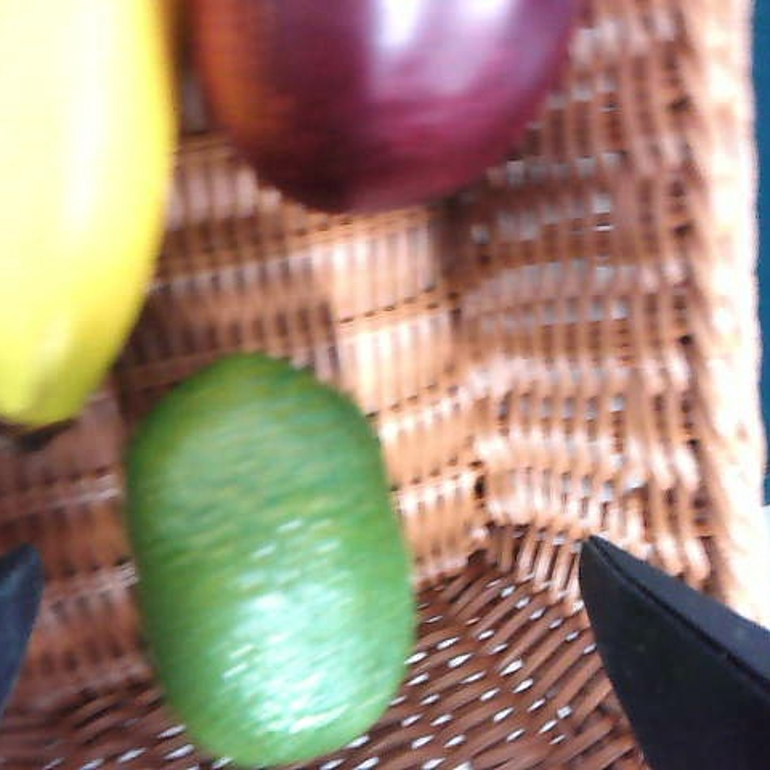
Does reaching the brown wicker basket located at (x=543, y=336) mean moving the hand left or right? Right for the brown wicker basket located at (x=543, y=336).
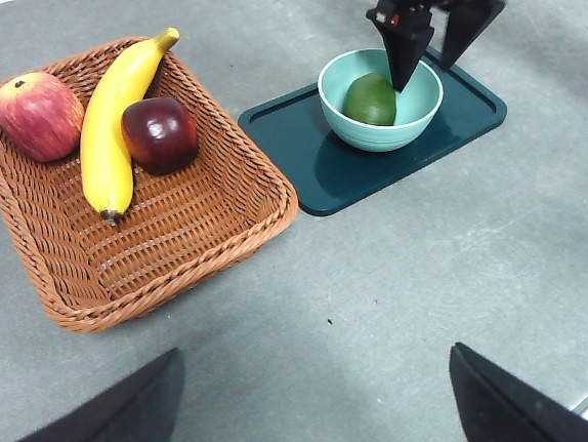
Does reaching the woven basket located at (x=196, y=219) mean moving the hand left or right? Left for the woven basket located at (x=196, y=219).
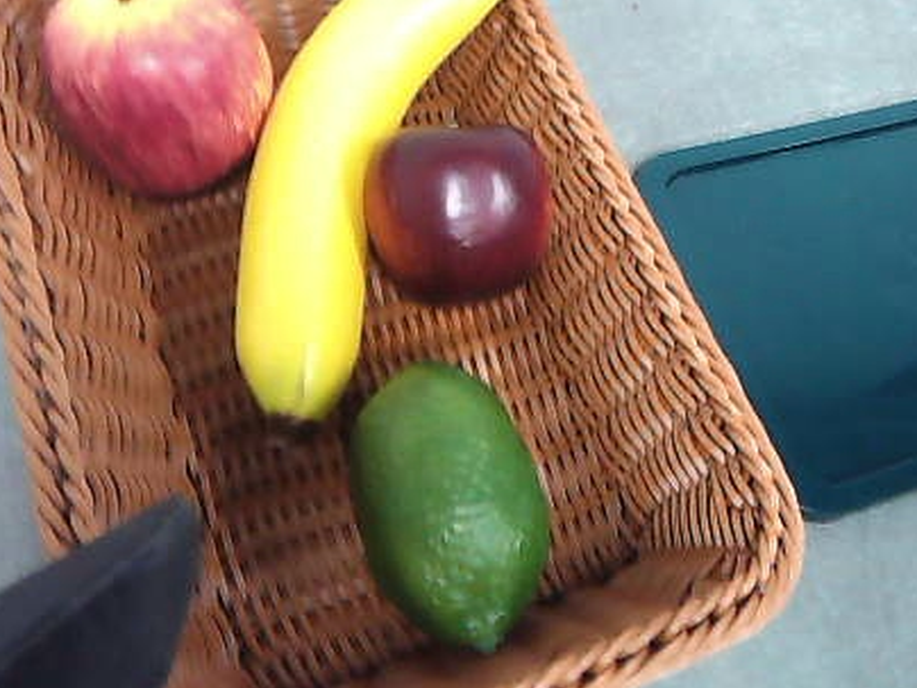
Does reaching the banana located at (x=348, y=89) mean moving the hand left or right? Left for the banana located at (x=348, y=89).
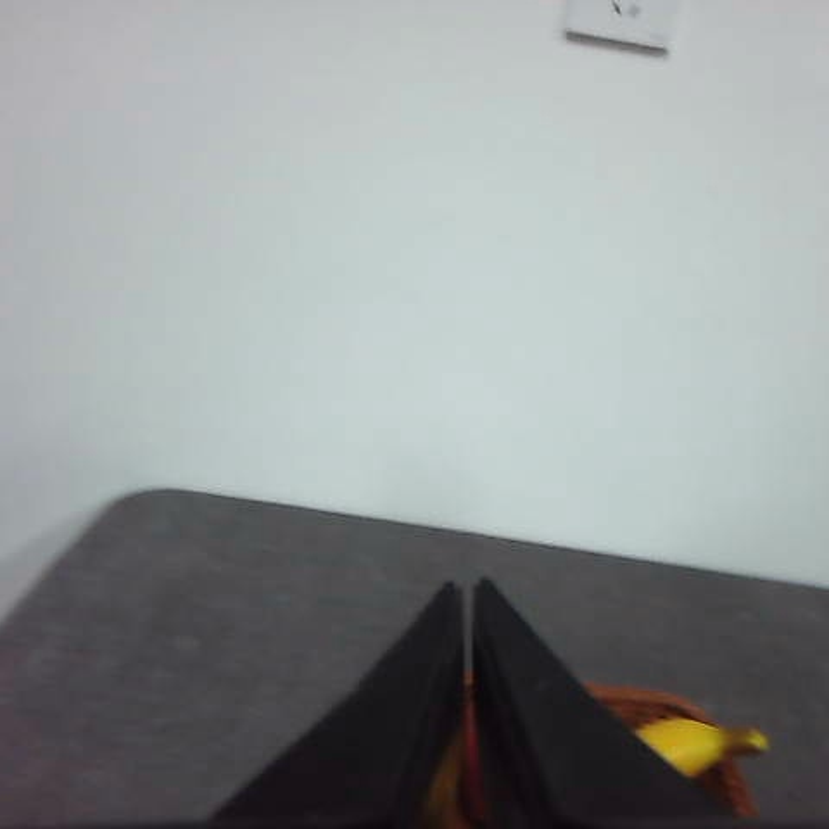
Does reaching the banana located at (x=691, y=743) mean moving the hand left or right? Right for the banana located at (x=691, y=743).
